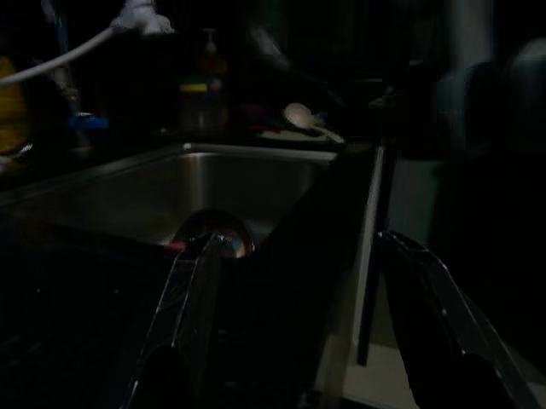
**Calculate the distance from the point at <323, 143> to the point at <56, 62>. (in mm)**
Roughly 508 mm.

**Give me the depth of the point at <21, 342>. (in mm)**
Roughly 171 mm.

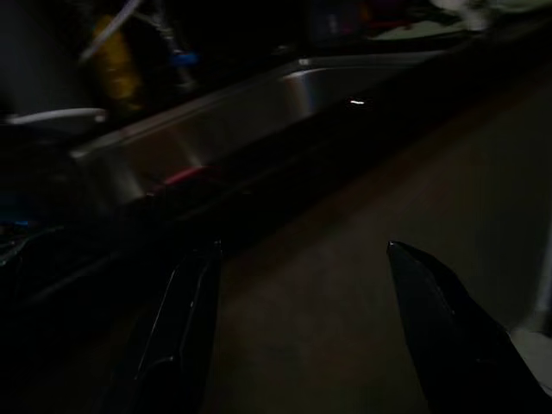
**Calculate the distance from the point at <426, 144> to the point at <248, 338>. (in mm)**
Roughly 282 mm.

**Give me the depth of the point at <426, 144>. (in mm)**
Roughly 393 mm.

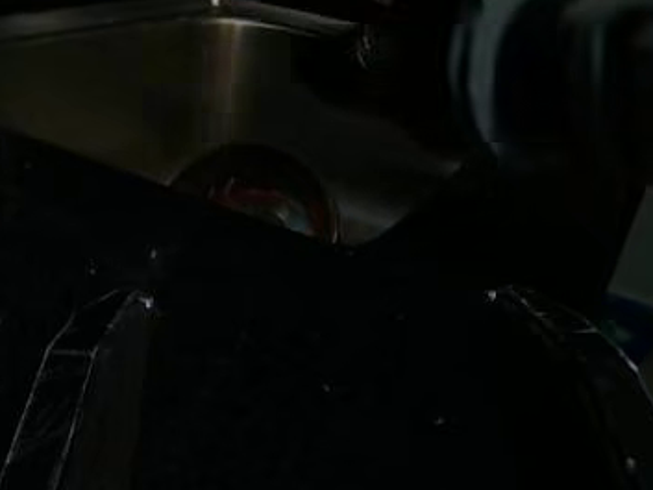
**Calculate the distance from the point at <356, 209> to the point at <454, 85>. (in mm)**
Roughly 545 mm.

**Give me the depth of the point at <356, 209>. (in mm)**
Roughly 782 mm.

